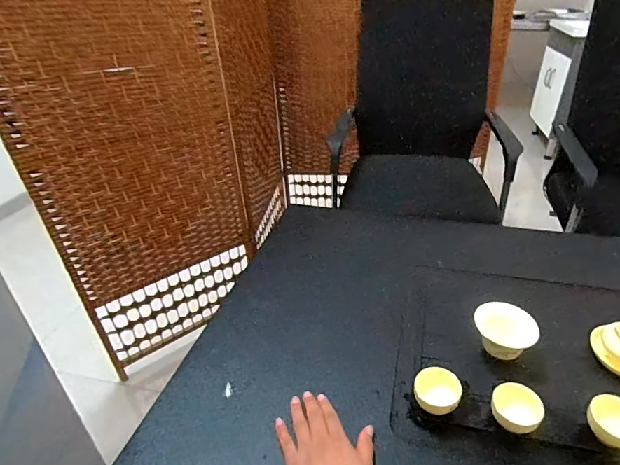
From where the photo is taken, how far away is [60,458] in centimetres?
95.8

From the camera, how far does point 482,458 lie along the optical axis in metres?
0.481

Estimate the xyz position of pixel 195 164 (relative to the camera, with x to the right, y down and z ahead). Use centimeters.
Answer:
(-31.3, -18.8, 115.8)

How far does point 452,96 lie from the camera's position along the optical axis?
5.249 feet

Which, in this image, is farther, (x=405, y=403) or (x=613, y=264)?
(x=613, y=264)

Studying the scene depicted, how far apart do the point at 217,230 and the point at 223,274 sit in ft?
0.576

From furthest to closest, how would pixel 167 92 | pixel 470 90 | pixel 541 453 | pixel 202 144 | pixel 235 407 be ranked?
pixel 470 90, pixel 202 144, pixel 167 92, pixel 235 407, pixel 541 453

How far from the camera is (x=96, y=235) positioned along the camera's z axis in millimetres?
1063

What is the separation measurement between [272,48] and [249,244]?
74.6 centimetres

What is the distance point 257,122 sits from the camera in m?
1.370

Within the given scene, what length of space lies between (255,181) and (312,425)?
97.4cm

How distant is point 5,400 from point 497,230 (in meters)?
1.058

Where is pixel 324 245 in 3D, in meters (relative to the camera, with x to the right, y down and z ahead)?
(0.036, 0.030, 0.934)

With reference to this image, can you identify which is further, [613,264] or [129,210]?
[129,210]

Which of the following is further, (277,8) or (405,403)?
(277,8)

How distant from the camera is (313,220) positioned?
1.100 m

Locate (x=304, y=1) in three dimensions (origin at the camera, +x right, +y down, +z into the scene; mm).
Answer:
(-16, -808, 1425)

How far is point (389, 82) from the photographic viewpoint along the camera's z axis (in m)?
1.587

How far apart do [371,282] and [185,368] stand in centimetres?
36.4

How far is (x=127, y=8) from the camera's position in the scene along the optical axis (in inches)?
35.66

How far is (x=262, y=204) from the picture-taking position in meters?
1.518

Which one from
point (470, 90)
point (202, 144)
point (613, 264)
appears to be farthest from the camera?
point (470, 90)

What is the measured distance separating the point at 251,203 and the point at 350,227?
0.448 m
